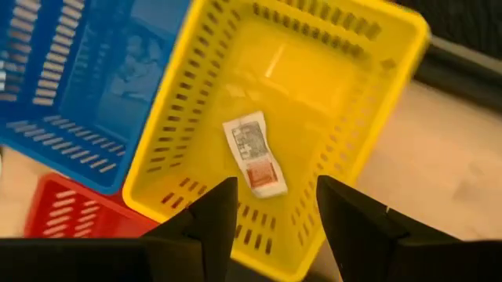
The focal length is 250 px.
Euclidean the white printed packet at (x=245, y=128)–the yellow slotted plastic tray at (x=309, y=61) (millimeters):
65
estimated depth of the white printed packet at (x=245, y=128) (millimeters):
177
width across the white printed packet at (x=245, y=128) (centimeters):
2.6
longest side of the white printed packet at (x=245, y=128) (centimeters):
6.0
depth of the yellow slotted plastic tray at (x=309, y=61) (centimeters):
17.6
